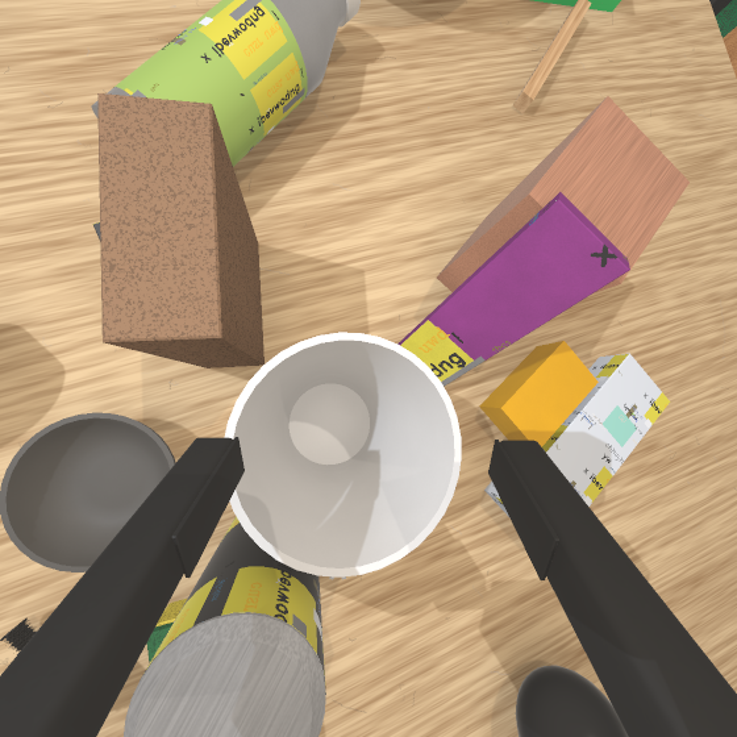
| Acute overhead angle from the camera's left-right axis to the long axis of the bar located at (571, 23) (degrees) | 59° |
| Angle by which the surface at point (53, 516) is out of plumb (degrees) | 44° |
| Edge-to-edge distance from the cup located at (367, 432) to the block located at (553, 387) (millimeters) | 82 mm |
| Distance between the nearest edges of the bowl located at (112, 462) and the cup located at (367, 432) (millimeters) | 59 mm |
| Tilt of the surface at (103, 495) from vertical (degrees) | 90° |
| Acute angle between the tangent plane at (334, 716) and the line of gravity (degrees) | 90° |
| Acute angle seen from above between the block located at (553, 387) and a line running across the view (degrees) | 43° |
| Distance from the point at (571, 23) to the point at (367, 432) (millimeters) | 397 mm |
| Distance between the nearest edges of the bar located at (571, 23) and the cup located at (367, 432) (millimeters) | 279 mm |
